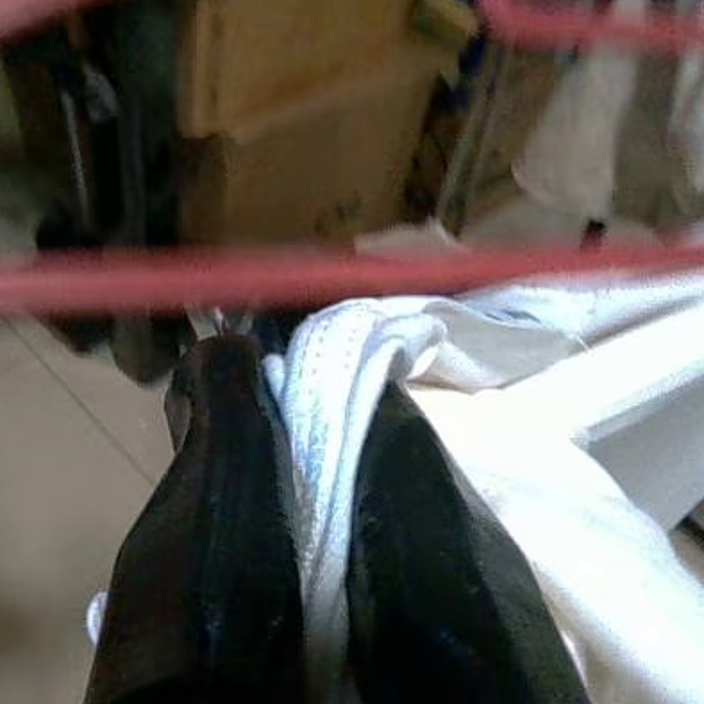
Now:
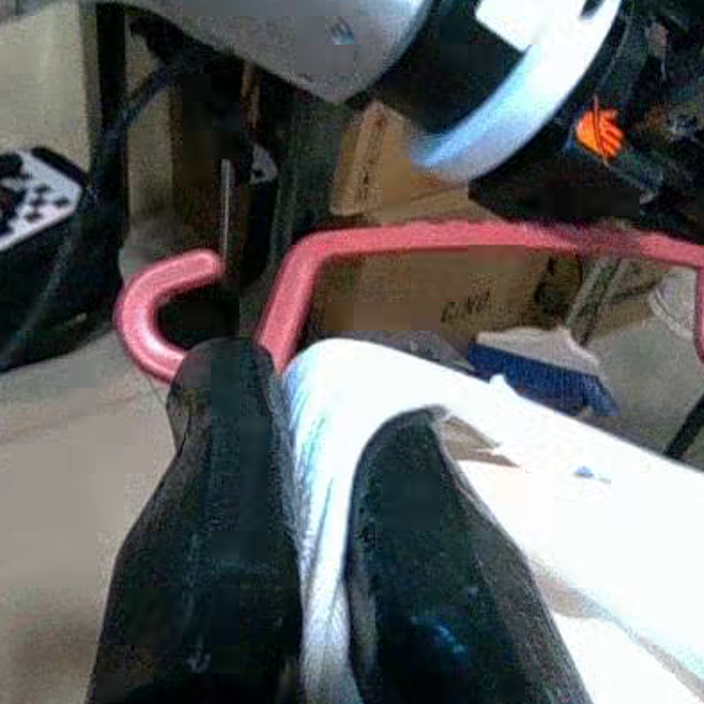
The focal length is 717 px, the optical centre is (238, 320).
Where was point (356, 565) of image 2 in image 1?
on the gripper
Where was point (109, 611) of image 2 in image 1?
on the gripper
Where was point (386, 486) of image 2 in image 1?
on the gripper
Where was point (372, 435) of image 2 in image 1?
on the gripper
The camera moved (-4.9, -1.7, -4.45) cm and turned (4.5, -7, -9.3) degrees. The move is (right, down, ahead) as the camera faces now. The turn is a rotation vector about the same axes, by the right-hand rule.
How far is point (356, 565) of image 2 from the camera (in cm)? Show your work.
Same point in image 1: it moves with the camera, so can't triangulate
Depth by eye ≈ 6.3 cm
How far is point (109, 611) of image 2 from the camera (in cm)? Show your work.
Same point in image 1: it moves with the camera, so can't triangulate
Depth by eye ≈ 6.5 cm
